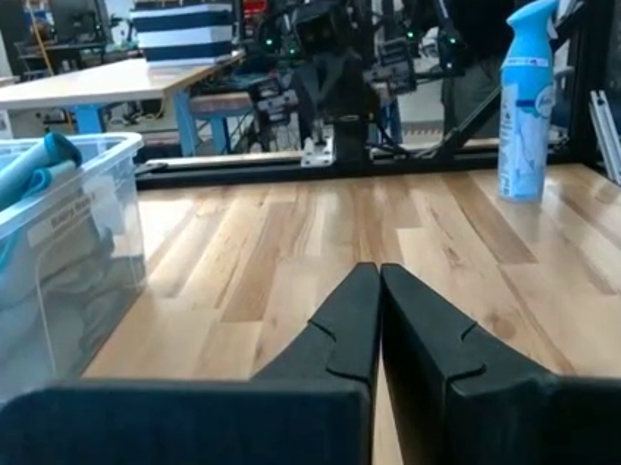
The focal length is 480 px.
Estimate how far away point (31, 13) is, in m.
3.649
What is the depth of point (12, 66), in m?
3.629
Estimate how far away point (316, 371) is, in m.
0.060
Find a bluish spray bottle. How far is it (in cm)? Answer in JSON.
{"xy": [529, 99], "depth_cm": 56.7}
